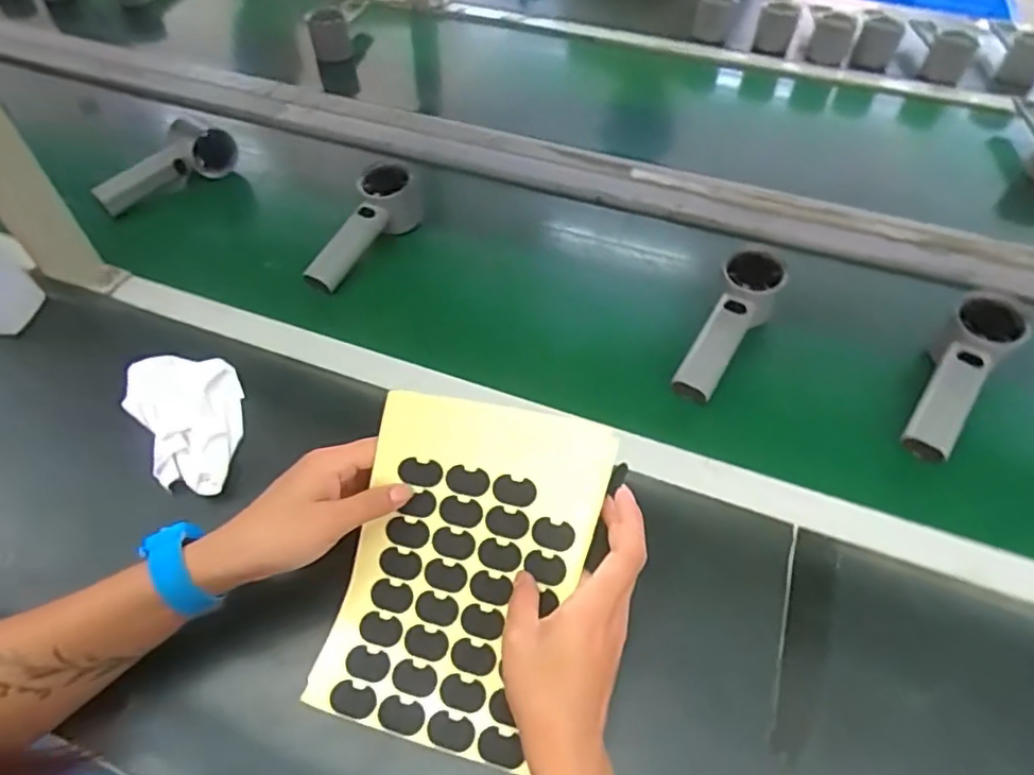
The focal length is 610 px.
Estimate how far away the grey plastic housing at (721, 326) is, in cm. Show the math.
Opposite edges: (765, 251), (696, 401)
Real size ~ 14.8 cm
Size in the image = sqrt((765 - 696)**2 + (401 - 251)**2) = 165 px
Depth = focal length * real size / size in the image = 610 * 14.8 / 165 = 54.7 cm
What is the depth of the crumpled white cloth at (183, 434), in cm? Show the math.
Opposite edges: (169, 354), (169, 490)
Real size ~ 11.0 cm
Size in the image = 490 - 354 = 136 px
Depth = focal length * real size / size in the image = 610 * 11.0 / 136 = 49.3 cm
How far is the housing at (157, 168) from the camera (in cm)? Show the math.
Opposite edges: (91, 191), (234, 139)
Real size ~ 17.5 cm
Size in the image = sqrt((234 - 91)**2 + (191 - 139)**2) = 152 px
Depth = focal length * real size / size in the image = 610 * 17.5 / 152 = 70.2 cm
